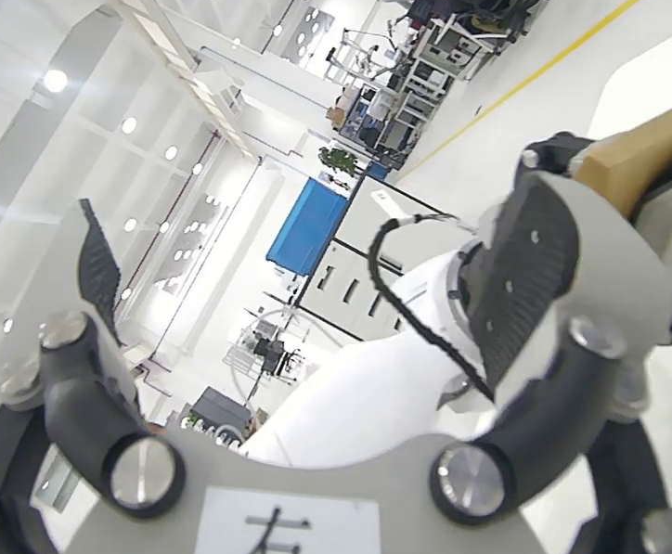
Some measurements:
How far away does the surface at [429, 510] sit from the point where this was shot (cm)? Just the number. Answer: 6.4
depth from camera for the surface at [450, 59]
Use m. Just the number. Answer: 5.038
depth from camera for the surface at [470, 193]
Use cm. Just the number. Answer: 346.8
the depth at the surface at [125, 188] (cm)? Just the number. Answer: 510.5
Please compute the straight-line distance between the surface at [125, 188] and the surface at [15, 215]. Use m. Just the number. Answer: 1.536
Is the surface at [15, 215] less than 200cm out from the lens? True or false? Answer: false
